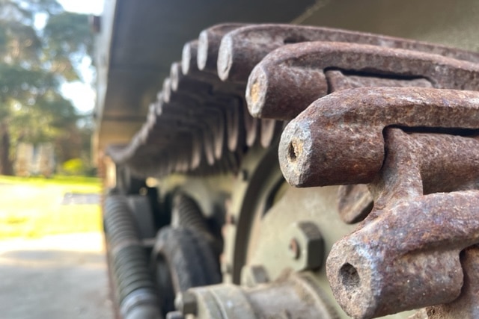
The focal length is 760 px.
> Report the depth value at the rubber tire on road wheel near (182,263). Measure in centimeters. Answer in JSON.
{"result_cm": 101.2}
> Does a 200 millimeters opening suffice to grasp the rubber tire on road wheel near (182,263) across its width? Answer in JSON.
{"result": true}
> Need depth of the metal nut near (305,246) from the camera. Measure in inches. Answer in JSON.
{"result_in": 27.0}
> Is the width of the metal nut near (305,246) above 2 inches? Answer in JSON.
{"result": false}
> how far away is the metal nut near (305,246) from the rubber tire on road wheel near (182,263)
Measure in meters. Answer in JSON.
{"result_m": 0.359}
